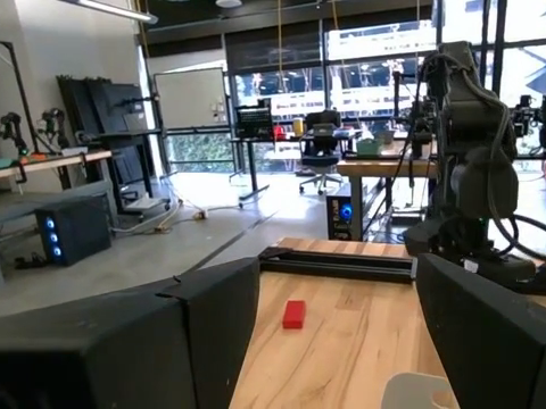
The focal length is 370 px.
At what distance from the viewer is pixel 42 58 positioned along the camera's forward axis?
432.5cm

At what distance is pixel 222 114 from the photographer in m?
5.215

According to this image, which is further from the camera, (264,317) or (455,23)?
(455,23)

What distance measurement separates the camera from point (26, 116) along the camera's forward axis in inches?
163.26

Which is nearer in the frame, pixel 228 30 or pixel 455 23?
pixel 455 23

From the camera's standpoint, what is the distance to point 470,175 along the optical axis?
0.370m

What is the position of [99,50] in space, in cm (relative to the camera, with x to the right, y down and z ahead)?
(-221.9, -198.4, 492.4)

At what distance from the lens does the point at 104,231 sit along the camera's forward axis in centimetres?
345.9

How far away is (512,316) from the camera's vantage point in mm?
63

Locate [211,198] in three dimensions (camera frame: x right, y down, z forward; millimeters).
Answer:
(-755, -76, 4652)

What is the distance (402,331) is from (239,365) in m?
0.504

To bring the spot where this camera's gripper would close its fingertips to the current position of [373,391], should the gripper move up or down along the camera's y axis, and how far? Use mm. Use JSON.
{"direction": "down", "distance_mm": 202}

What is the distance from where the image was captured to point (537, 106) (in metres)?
1.707

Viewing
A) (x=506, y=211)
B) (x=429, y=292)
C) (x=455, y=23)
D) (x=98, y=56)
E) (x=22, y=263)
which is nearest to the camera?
(x=429, y=292)

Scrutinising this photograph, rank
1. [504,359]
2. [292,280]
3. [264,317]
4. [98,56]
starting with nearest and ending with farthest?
[504,359]
[264,317]
[292,280]
[98,56]

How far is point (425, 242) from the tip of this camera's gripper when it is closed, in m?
0.367

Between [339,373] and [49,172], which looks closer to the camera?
[339,373]

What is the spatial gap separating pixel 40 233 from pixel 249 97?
2967 mm

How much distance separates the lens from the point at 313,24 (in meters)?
4.472

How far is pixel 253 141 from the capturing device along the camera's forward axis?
4.510 m

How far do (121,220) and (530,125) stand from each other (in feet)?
12.439

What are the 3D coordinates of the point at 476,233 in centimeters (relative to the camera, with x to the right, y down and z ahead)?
(25.1, 3.6, 43.4)

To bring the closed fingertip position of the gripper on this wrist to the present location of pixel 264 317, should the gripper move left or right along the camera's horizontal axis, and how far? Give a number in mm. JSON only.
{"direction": "left", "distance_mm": 32}

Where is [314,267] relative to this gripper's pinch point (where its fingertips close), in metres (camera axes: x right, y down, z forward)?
(0.066, 0.107, 0.629)

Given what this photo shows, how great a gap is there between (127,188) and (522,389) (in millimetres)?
4961

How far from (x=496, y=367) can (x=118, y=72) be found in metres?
5.859

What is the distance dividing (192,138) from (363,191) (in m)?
3.768
